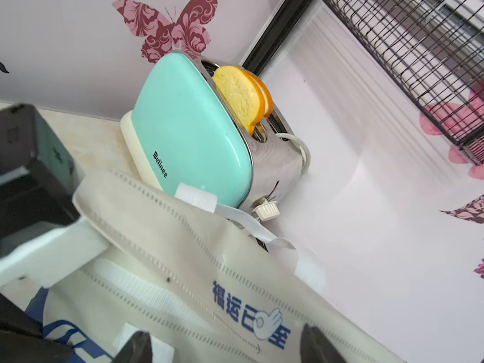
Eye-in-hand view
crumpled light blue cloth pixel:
no crumpled light blue cloth visible
